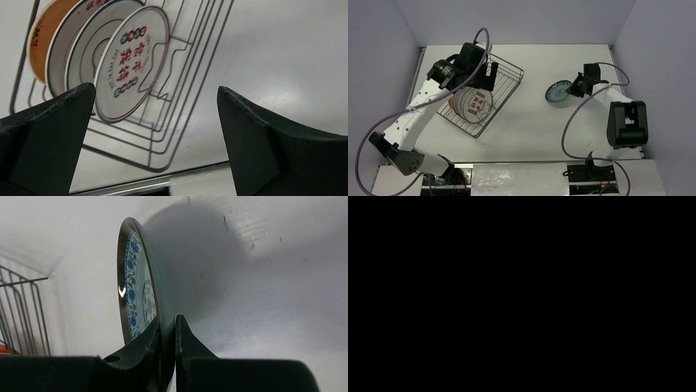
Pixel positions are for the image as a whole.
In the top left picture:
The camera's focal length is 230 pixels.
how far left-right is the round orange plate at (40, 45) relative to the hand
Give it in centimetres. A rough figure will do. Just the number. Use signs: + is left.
+16
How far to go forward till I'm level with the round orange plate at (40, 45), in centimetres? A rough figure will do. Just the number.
13
